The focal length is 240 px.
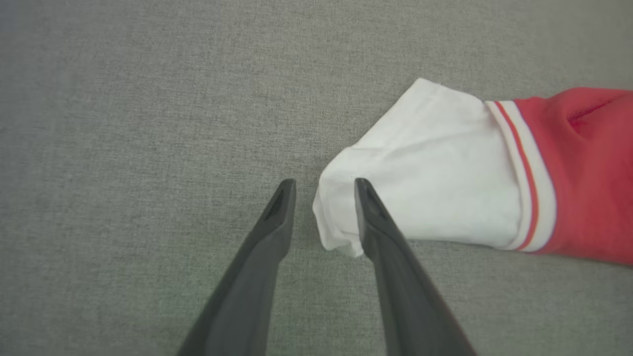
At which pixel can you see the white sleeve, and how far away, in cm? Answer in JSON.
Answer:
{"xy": [420, 182], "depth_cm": 13.9}

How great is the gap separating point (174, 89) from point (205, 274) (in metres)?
0.105

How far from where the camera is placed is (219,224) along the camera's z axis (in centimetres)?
12.4

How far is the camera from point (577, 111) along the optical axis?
143 mm

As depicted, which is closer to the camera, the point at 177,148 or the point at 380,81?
the point at 177,148

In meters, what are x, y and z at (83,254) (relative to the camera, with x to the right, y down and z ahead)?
(-0.115, 0.042, 0.114)

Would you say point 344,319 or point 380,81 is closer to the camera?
point 344,319

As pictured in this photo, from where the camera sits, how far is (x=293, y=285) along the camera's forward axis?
0.122 m

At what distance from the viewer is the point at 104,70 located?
139 mm

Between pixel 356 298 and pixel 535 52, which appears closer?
pixel 356 298

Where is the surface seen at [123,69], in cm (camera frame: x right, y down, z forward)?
(-11.4, -6.0, 14.0)

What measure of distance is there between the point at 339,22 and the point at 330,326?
18.7 centimetres

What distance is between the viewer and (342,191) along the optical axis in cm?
13.0

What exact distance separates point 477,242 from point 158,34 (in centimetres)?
22.9

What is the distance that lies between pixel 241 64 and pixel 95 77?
0.281ft

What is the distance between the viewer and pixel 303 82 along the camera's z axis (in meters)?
0.149

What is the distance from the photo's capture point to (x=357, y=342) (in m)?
0.121

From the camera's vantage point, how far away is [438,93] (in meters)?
0.157
